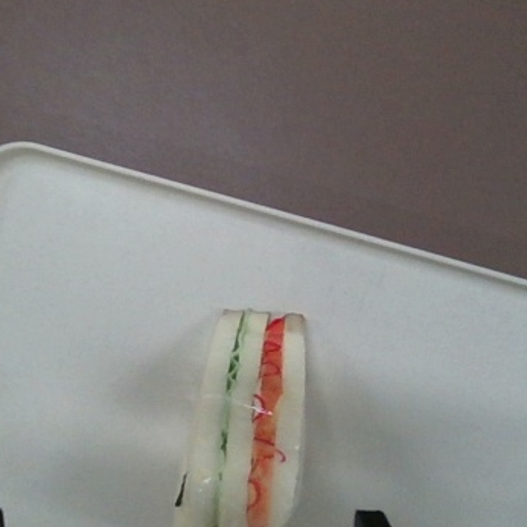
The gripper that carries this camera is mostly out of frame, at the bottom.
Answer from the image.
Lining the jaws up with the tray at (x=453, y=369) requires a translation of 5.5 inches to the right and 0.1 inches up.
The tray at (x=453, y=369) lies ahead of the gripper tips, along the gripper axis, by 6.7 inches.
